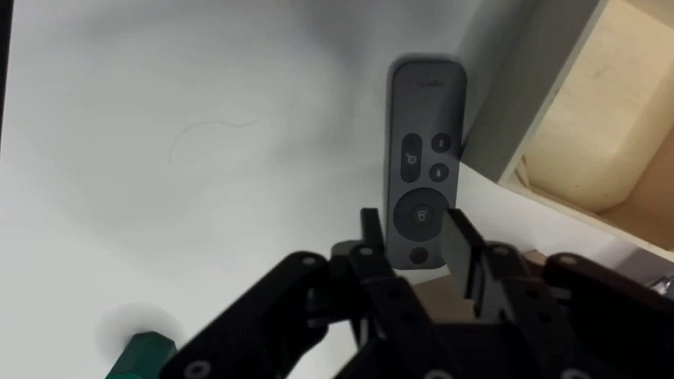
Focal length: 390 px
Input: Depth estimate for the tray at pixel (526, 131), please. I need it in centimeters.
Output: 19.2 cm
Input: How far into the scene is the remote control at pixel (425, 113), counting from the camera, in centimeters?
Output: 24.0 cm
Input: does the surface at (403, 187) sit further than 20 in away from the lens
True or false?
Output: false
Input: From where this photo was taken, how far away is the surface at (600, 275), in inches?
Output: 4.4 in
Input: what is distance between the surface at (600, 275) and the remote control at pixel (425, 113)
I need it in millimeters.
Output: 149 mm
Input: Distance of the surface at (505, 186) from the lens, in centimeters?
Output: 20.0 cm
